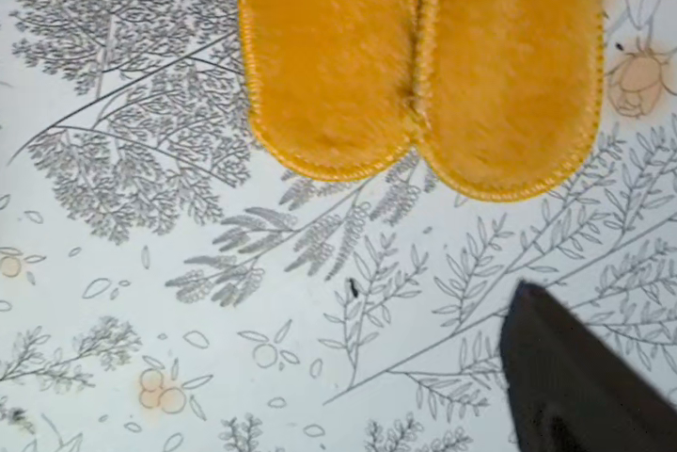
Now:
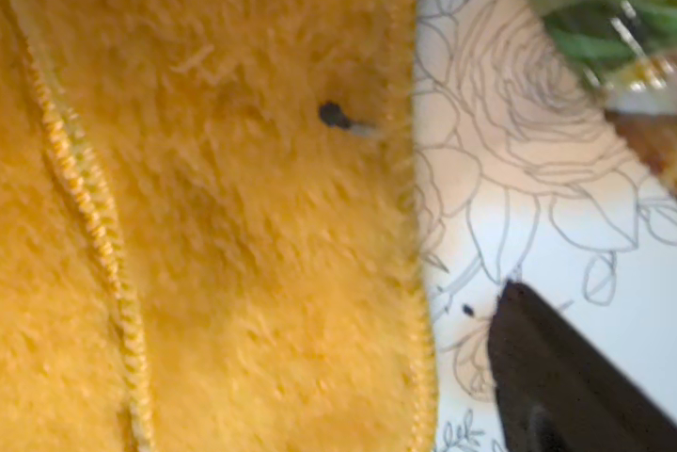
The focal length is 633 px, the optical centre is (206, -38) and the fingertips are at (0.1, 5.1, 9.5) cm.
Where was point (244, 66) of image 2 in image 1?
out of view
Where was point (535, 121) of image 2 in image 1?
out of view
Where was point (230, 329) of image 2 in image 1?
[495, 5]
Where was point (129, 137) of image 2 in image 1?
out of view
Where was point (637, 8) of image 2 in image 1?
out of view
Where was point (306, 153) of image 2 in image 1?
out of view
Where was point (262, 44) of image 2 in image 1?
out of view
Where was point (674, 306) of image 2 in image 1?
out of view
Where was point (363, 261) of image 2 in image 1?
out of view
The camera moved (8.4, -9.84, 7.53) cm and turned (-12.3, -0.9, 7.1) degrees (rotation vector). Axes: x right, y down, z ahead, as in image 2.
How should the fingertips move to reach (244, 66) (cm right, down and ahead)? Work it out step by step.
Match in image 1: out of view, so can't triangulate
Depth by eye ~ 10.2 cm
Right of the camera = (x - centre x) * depth / focal length = (244 - 206) * 10.2 / 633 = 0.6 cm
Down from the camera = (y - centre y) * depth / focal length = (66 - (-38)) * 10.2 / 633 = 1.7 cm
Offset = (right, down, depth) - fingertips = (0.6, 1.7, 10.2) - (0.1, 5.1, 9.5) = (0.5, -3.4, 0.7) cm
Between the fingers? no
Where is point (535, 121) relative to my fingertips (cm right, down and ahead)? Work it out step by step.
Match in image 1: out of view, so can't triangulate
Depth by eye ~ 11.2 cm
Right of the camera ~ 5.8 cm
Down from the camera ~ 2.6 cm
Offset = (right, down, depth) - fingertips = (5.8, 2.6, 11.2) - (0.1, 5.1, 9.5) = (5.7, -2.5, 1.7) cm
Between the fingers? no
